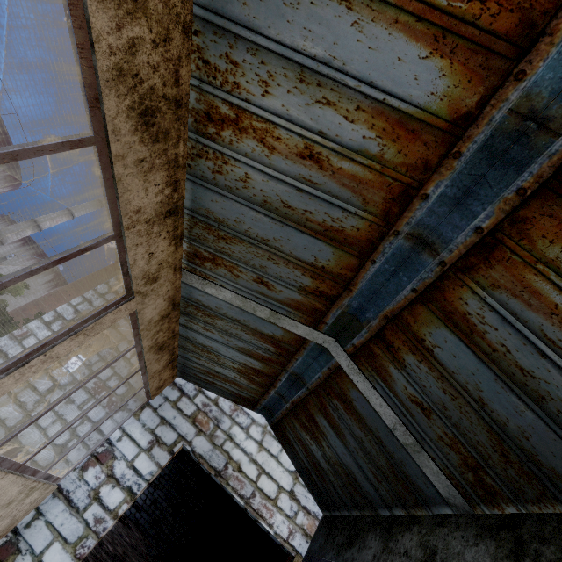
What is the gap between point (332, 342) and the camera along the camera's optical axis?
10.0 ft

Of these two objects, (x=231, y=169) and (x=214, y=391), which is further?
(x=214, y=391)

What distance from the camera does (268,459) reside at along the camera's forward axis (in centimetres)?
495

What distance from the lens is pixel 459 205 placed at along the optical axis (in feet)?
5.67

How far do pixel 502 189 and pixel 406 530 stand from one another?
3.31 meters

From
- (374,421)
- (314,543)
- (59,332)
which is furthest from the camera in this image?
(314,543)

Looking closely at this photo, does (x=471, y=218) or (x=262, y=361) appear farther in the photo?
(x=262, y=361)

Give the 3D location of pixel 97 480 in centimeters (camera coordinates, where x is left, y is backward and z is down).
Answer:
(270, -414, 295)

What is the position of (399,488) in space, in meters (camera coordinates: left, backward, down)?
(-1.26, -2.99, 2.21)

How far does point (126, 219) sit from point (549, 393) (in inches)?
115

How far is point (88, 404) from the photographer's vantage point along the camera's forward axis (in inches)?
185

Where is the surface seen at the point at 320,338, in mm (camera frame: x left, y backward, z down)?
(-428, -3078, 630)

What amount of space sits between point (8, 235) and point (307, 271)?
107m

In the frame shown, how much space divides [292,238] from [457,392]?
1.73 m

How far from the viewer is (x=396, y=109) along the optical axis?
1.50 m

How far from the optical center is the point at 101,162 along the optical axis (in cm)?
161

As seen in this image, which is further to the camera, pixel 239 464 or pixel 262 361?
pixel 239 464

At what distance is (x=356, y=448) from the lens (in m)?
3.35

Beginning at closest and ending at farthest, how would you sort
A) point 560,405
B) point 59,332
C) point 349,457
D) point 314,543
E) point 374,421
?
point 560,405
point 59,332
point 374,421
point 349,457
point 314,543

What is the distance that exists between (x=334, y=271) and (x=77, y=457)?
4823mm

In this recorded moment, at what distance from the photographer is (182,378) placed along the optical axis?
17.6ft

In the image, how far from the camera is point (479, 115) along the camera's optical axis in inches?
55.8

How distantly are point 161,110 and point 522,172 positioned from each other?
2.03m
